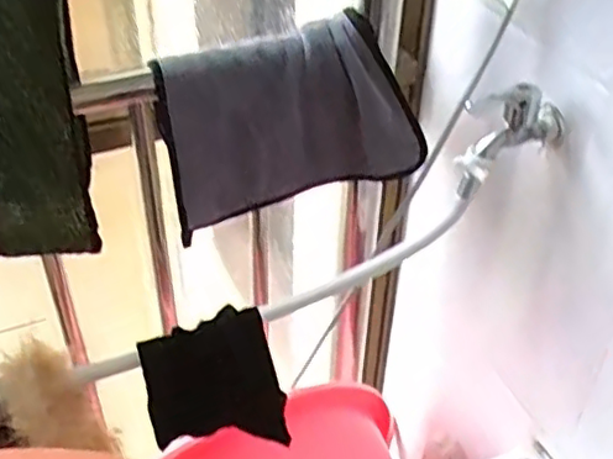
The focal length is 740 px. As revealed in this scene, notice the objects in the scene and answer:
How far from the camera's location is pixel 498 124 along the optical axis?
64.7 cm

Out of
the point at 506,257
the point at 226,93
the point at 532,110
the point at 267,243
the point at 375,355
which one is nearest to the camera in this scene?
the point at 532,110

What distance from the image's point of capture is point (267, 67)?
0.712 m

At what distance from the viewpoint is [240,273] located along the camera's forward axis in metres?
1.217

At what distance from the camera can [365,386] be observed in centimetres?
107.4

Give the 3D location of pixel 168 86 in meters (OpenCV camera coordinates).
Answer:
(-0.129, -0.133, 0.688)

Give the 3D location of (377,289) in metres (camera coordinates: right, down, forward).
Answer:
(0.100, 0.085, 1.044)

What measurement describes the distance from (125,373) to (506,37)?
0.456 meters

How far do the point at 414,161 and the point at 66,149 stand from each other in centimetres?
35.9

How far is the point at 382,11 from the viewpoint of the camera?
2.330 ft

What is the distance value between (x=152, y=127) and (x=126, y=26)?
10.3 cm

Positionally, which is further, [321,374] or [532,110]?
[321,374]

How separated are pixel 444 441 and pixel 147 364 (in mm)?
527

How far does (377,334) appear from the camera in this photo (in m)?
1.091

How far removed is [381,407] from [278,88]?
1.912 feet

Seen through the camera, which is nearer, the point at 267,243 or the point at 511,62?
the point at 511,62

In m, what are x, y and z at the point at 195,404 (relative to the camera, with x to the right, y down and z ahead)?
(-0.107, 0.170, 0.718)

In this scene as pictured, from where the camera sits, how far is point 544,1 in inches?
25.31

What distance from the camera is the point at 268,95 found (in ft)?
2.410

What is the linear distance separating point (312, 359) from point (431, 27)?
417mm

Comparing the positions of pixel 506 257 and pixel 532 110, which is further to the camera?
pixel 506 257

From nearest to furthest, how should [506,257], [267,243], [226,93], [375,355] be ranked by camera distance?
[226,93]
[267,243]
[506,257]
[375,355]

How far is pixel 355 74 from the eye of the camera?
0.738m
